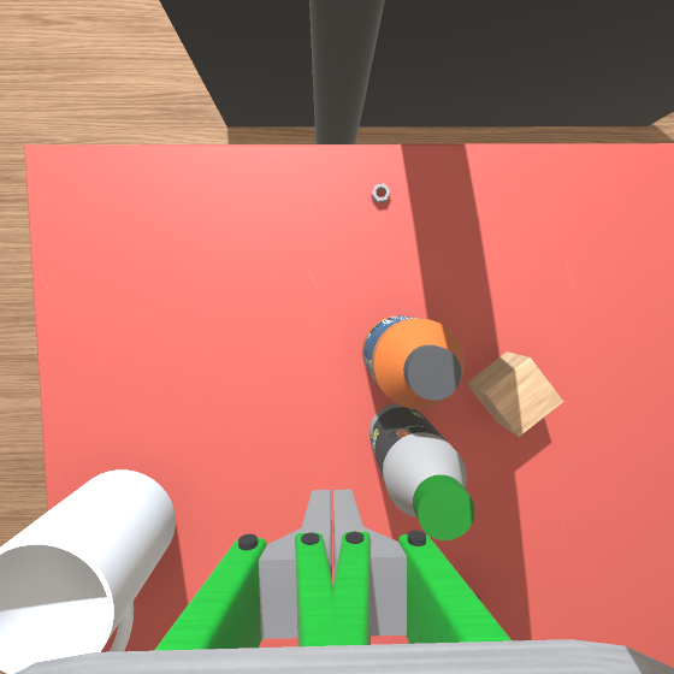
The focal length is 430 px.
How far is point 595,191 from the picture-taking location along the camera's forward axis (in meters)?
0.359

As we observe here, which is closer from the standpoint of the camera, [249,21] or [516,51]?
[249,21]

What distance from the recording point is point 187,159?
346mm

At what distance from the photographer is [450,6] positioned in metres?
0.691

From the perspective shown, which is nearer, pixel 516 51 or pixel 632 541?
pixel 632 541

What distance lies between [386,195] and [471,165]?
0.075 metres

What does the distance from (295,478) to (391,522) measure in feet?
0.301

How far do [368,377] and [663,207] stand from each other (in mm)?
283

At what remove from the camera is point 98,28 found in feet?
3.653

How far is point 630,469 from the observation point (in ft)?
1.237

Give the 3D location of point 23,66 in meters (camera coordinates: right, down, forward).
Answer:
(-0.805, -0.693, 1.114)

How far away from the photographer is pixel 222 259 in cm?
35.3

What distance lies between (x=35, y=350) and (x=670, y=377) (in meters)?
1.354

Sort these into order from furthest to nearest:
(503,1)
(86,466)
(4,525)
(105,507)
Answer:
(4,525) → (503,1) → (86,466) → (105,507)

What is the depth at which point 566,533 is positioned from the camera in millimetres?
379

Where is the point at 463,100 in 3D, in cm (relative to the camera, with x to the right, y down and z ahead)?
(29.6, -55.1, 101.1)

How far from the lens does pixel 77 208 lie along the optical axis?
34.6 centimetres
